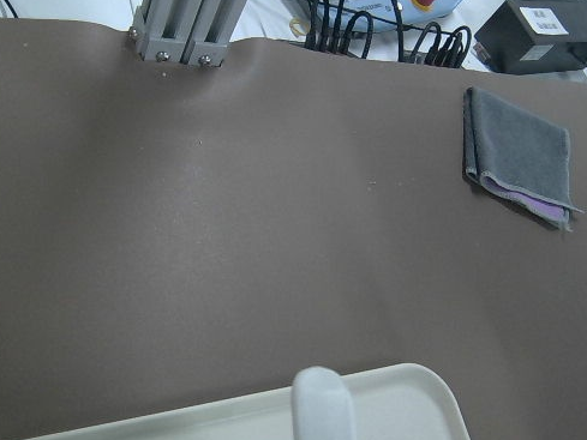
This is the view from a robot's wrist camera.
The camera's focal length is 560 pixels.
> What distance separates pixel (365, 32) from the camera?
25.5 inches
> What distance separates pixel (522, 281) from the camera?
18.9 inches
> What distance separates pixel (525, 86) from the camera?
25.0 inches
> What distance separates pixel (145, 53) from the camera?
16.2 inches
